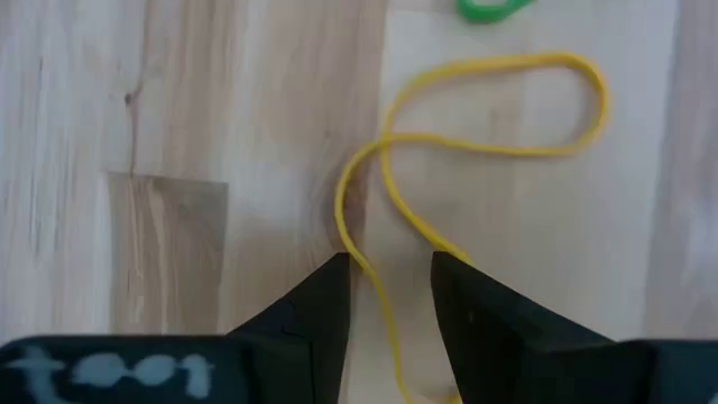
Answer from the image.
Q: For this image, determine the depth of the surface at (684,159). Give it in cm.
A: 11.0
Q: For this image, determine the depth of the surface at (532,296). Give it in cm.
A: 11.1
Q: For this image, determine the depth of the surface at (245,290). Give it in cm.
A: 11.4
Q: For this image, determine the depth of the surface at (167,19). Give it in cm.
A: 11.5
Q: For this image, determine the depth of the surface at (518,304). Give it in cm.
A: 7.1
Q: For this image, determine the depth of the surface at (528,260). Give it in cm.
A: 11.1
